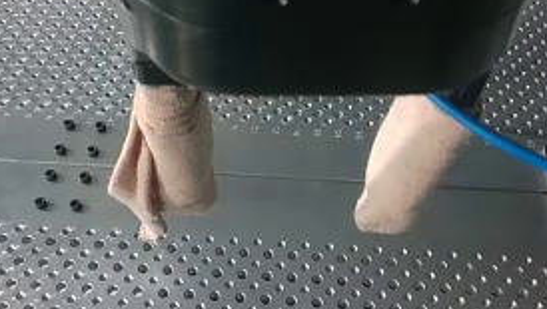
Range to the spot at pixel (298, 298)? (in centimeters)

47.3 centimeters

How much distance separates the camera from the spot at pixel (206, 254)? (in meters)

0.495 meters

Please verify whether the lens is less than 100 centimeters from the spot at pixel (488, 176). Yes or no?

yes

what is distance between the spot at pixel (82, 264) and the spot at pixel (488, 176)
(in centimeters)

35.9 centimeters

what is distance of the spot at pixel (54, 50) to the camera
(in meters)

0.642 meters

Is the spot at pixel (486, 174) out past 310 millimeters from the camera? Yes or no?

yes

